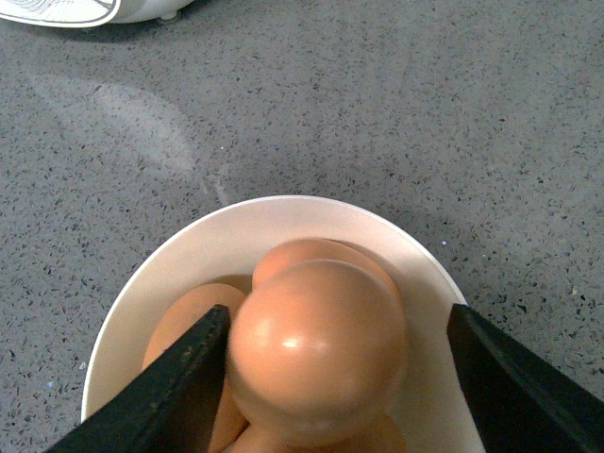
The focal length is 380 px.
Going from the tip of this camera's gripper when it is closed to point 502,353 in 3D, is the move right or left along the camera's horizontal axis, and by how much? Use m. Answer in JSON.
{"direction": "right", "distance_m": 0.034}

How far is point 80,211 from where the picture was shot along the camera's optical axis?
0.199 meters

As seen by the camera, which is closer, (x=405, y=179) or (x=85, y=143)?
(x=405, y=179)

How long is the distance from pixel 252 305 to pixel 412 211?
11.0 centimetres

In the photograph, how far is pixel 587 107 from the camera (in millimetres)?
201

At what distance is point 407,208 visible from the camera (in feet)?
0.593

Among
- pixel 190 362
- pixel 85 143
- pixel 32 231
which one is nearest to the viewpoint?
pixel 190 362

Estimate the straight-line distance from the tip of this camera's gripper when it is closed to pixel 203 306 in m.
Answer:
0.048

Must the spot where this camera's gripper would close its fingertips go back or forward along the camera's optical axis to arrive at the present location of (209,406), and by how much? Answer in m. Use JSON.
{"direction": "back", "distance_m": 0.018}

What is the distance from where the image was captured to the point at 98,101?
24.0cm

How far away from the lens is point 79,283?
0.178m

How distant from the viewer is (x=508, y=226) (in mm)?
172

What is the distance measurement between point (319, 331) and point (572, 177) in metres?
0.167

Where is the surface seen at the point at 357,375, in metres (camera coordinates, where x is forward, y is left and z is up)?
(0.082, -0.012, -0.032)

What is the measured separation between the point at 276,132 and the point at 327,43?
0.267ft

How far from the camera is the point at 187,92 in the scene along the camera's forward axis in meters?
0.235

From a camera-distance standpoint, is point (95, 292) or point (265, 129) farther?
point (265, 129)

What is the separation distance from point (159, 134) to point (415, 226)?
155 mm

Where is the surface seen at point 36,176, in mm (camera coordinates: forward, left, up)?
(214, 153, 32)

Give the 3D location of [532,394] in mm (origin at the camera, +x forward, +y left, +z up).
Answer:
(69, -43, -30)

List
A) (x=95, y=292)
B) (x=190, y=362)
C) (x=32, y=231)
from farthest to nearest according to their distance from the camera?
(x=32, y=231)
(x=95, y=292)
(x=190, y=362)

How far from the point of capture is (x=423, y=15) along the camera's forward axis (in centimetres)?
25.1

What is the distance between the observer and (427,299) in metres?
0.119

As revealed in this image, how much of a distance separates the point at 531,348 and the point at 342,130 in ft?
0.451

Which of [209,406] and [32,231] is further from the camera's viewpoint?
[32,231]

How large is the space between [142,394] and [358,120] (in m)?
0.181

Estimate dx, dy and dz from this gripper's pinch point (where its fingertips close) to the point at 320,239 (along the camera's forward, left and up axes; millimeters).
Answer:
(30, 2, 20)
